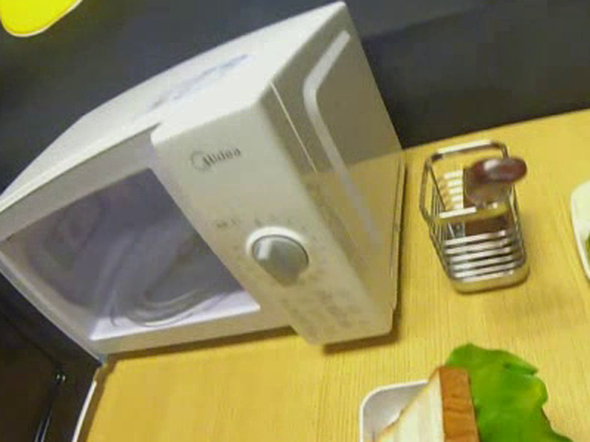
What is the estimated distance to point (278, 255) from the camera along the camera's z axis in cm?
32.2

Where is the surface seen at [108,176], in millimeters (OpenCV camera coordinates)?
(-142, -37, 326)

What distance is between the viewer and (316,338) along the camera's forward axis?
0.393 m

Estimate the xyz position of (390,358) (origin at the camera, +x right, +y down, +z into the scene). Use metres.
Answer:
(0.073, 0.128, 0.367)

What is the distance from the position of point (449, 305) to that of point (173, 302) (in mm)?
303

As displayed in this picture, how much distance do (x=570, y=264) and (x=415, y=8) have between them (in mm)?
394

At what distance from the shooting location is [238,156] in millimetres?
281

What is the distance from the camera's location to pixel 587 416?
235mm

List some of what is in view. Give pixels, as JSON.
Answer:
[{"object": "small white tray", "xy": [382, 413]}]

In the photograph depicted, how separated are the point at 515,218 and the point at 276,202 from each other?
18.1 cm

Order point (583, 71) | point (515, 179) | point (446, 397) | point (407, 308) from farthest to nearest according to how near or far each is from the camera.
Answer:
point (583, 71), point (407, 308), point (515, 179), point (446, 397)

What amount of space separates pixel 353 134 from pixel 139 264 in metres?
0.357

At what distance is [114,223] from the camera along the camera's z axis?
695 mm

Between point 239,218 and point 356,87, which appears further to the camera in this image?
point 356,87

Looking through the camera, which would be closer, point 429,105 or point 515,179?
point 515,179

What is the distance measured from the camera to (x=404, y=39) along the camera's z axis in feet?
1.768

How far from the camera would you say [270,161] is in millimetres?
281

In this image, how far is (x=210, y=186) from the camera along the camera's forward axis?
30.1 cm
